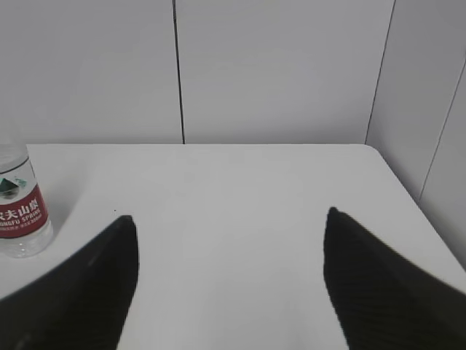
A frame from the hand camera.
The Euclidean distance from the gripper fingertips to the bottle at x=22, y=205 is 38 cm.
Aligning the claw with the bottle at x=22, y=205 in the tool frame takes 24 cm left and 14 cm down.
